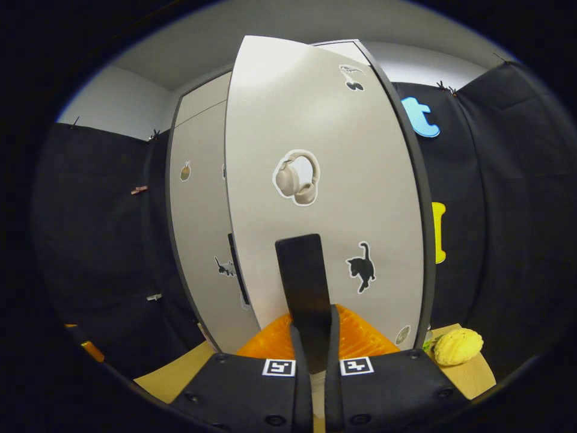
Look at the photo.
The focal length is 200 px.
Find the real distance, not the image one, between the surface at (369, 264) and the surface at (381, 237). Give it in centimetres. The distance separating the surface at (369, 264) and the surface at (381, 237) is roughly 2.8 cm.
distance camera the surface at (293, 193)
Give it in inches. The camera is separated from the surface at (293, 193) by 5.3 in.
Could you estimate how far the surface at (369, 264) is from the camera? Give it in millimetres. Relative to the camera, the surface at (369, 264) sits at a depth of 149 mm.
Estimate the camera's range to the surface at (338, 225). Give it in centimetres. The surface at (338, 225) is at a depth of 14.5 cm.
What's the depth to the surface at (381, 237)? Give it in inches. From the viewpoint of this photo, the surface at (381, 237) is 6.0 in away.
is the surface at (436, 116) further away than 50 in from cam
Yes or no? No.
